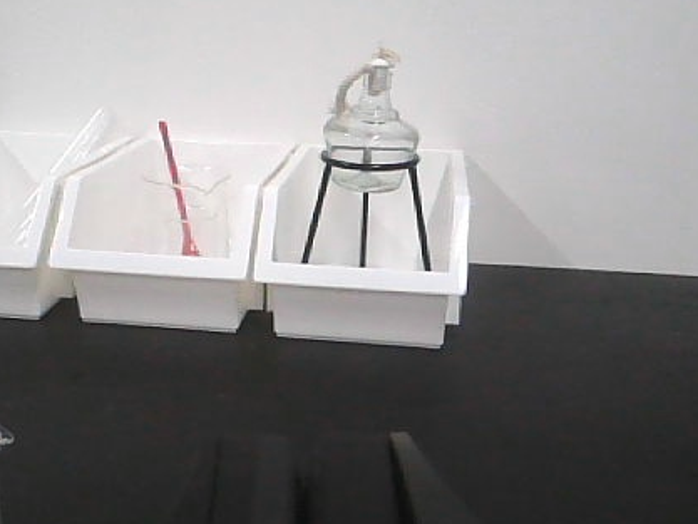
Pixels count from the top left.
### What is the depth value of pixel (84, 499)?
0.427 m

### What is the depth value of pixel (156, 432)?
0.493 m

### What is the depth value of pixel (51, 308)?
0.662 m

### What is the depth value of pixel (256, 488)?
0.097 m

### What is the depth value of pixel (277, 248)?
0.624 m

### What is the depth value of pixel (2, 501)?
0.422 m

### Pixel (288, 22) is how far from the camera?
0.763 m

